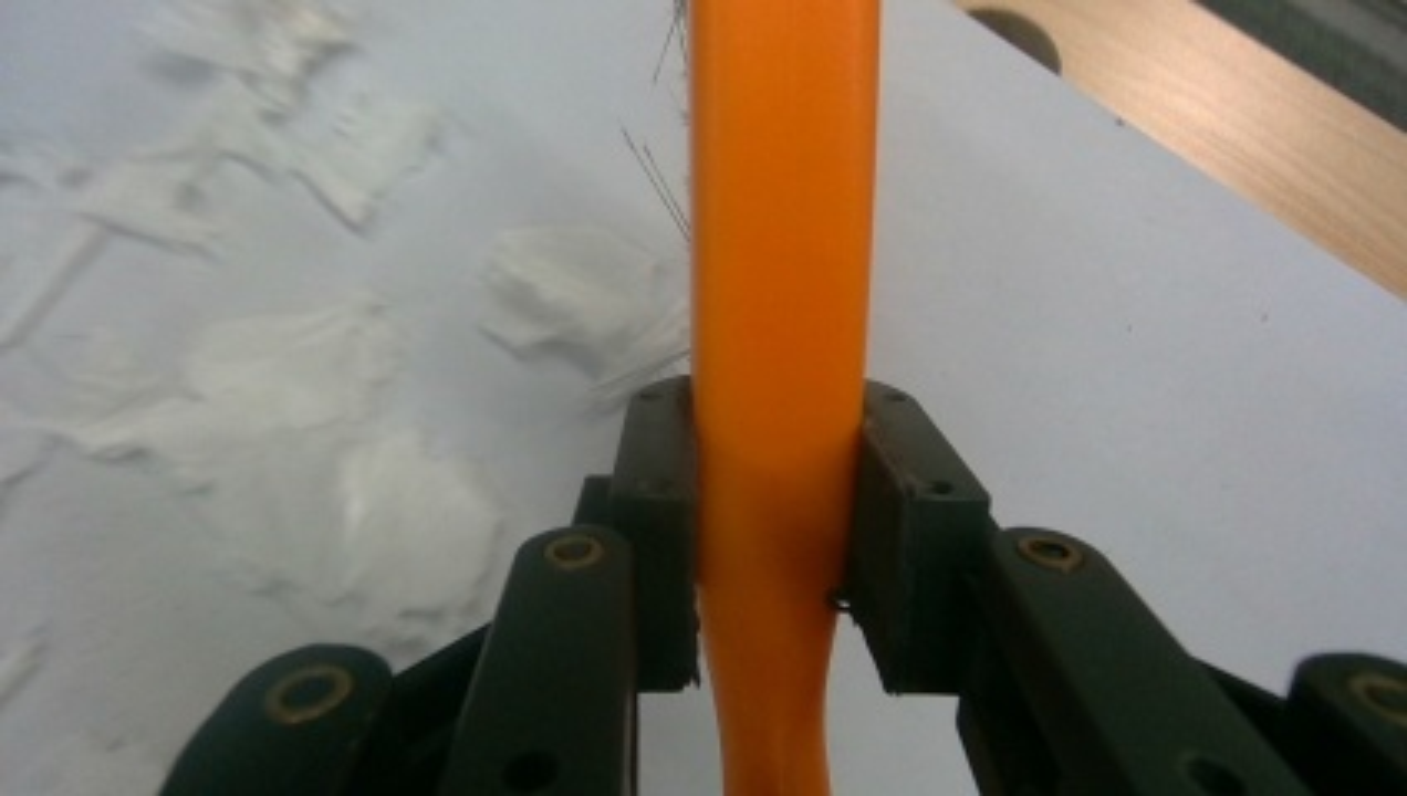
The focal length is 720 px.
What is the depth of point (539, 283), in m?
0.22
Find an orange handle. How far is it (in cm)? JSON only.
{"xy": [781, 333], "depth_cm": 8.7}
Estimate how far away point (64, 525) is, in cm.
18.8
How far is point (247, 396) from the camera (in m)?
0.20
